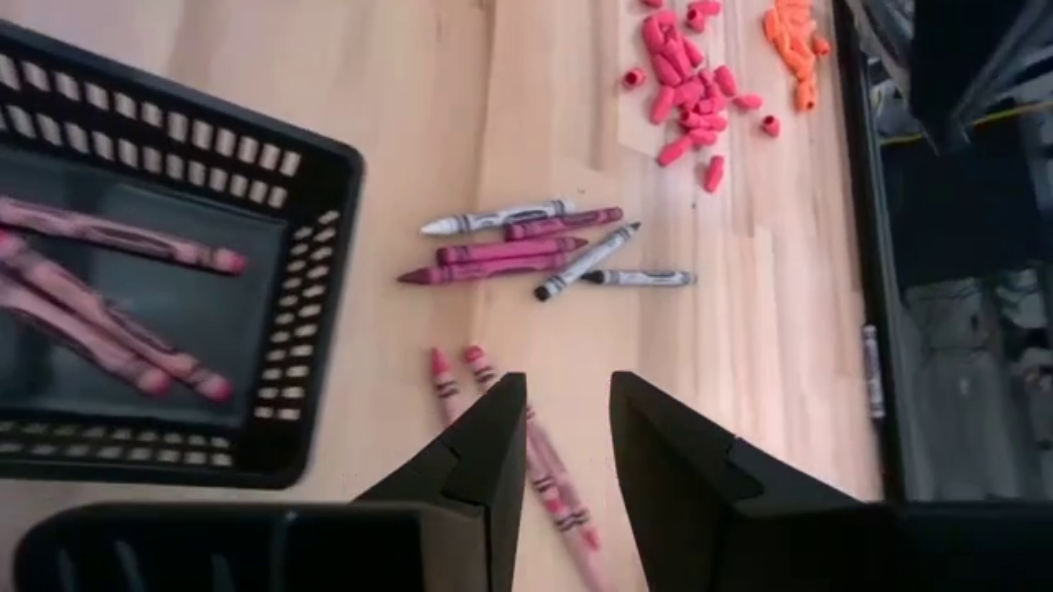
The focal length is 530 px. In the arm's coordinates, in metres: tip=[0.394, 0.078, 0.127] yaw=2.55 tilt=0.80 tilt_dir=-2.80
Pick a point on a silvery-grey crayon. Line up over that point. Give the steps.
Silvery-grey crayon: pixel (616, 239)
Where the gripper would land: (375, 413)
Error right in the image ≈ 0.132 m
Error up in the image ≈ 0.103 m
Image right, in the arm's axes = (cos(yaw), sin(yaw)) = (cos(2.55), sin(2.55)) = (-0.830, 0.558)
Image up, in the arm's axes = (-sin(yaw), cos(yaw)) = (-0.558, -0.830)
Move = error right × image right + error up × image up = 0.132 × (-0.830, 0.558) + 0.103 × (-0.558, -0.830) = (-0.167, -0.012) m
Goal = tip + move = (0.394, 0.078) + (-0.167, -0.012) = (0.227, 0.066) m
Length of the move = √((-0.167)² + (-0.012)²) = 0.167 m
Already lined up (within 0.02 m)? 0.167 ≥ 0.02, so no
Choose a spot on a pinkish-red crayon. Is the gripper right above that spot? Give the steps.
Pinkish-red crayon: pixel (484, 252)
Where the gripper would land: (375, 413)
Error right in the image ≈ 0.045 m
Error up in the image ≈ 0.078 m
Image right, in the arm's axes = (cos(yaw), sin(yaw)) = (cos(2.55), sin(2.55)) = (-0.830, 0.558)
Image up, in the arm's axes = (-sin(yaw), cos(yaw)) = (-0.558, -0.830)
Move = error right × image right + error up × image up = 0.045 × (-0.830, 0.558) + 0.078 × (-0.558, -0.830) = (-0.081, -0.040) m
Goal = tip + move = (0.394, 0.078) + (-0.081, -0.040) = (0.313, 0.038) m
Length of the move = √((-0.081)² + (-0.040)²) = 0.090 m
Lined up (within 0.02 m)? 0.090 ≥ 0.02, so no
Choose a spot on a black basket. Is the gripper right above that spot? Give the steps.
Black basket: pixel (125, 148)
Where the gripper would land: (375, 413)
Error right in the image ≈ -0.098 m
Error up in the image ≈ 0.085 m
Image right, in the arm's axes = (cos(yaw), sin(yaw)) = (cos(2.55), sin(2.55)) = (-0.830, 0.558)
Image up, in the arm's axes = (-sin(yaw), cos(yaw)) = (-0.558, -0.830)
Move = error right × image right + error up × image up = -0.098 × (-0.830, 0.558) + 0.085 × (-0.558, -0.830) = (0.034, -0.125) m
Goal = tip + move = (0.394, 0.078) + (0.034, -0.125) = (0.428, -0.047) m
Length of the move = √(0.034² + (-0.125)²) = 0.130 m
Lined up (within 0.02 m)? 0.130 ≥ 0.02, so no
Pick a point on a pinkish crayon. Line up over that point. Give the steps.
Pinkish crayon: pixel (50, 221)
Where the gripper would land: (375, 413)
Error right in the image ≈ -0.114 m
Error up in the image ≈ 0.058 m
Image right, in the arm's axes = (cos(yaw), sin(yaw)) = (cos(2.55), sin(2.55)) = (-0.830, 0.558)
Image up, in the arm's axes = (-sin(yaw), cos(yaw)) = (-0.558, -0.830)
Move = error right × image right + error up × image up = -0.114 × (-0.830, 0.558) + 0.058 × (-0.558, -0.830) = (0.062, -0.112) m
Goal = tip + move = (0.394, 0.078) + (0.062, -0.112) = (0.456, -0.034) m
Length of the move = √(0.062² + (-0.112)²) = 0.128 m
Already lined up (within 0.02 m)? 0.128 ≥ 0.02, so no
